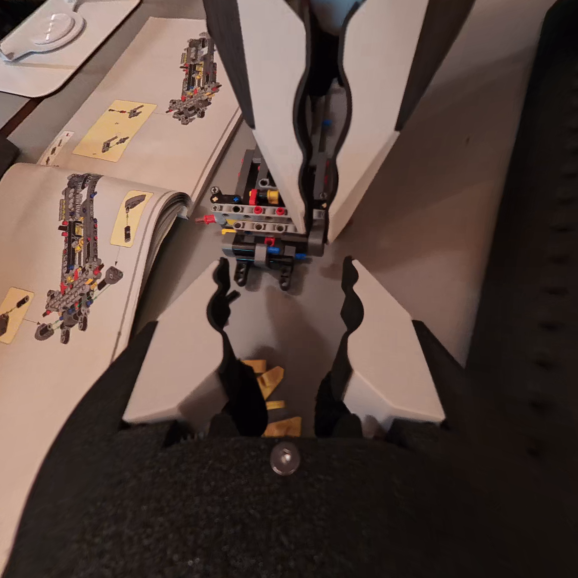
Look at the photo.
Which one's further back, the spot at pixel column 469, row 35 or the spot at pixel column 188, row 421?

The spot at pixel column 469, row 35.

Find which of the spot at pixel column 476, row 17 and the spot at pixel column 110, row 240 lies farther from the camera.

The spot at pixel column 476, row 17.

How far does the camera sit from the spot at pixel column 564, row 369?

12 centimetres.

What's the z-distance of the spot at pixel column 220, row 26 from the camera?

9 centimetres.

